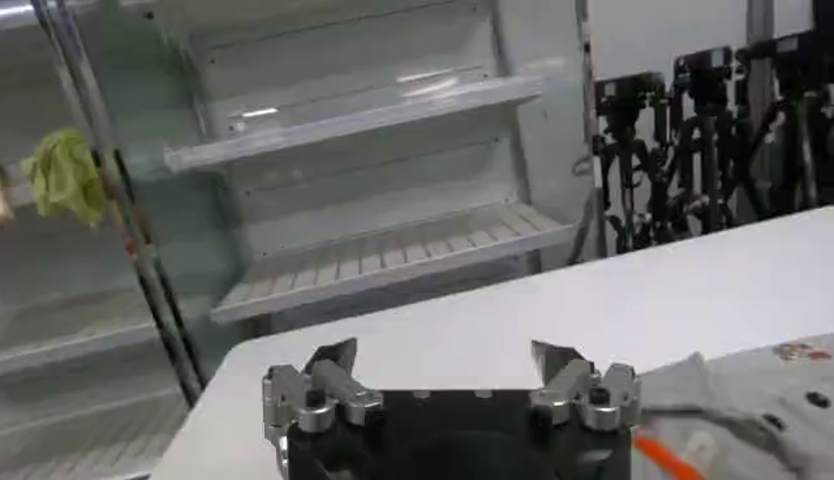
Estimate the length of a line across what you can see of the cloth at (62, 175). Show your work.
Actual size ≈ 18.0 cm
Opposite edges: (48, 137), (77, 215)
Size in pixels = sqrt((77 - 48)^2 + (215 - 137)^2) = 83 px
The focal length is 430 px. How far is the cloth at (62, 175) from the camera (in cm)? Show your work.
Distance = focal length * actual size / size in pixels = 430 * 18.0 / 83 = 93.3 cm
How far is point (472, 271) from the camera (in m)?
1.438
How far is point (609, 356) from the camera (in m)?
0.451
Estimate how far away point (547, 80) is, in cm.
102.3
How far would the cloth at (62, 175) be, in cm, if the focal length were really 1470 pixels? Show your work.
Distance = focal length * actual size / size in pixels = 1470 * 18.0 / 83 = 318.8 cm
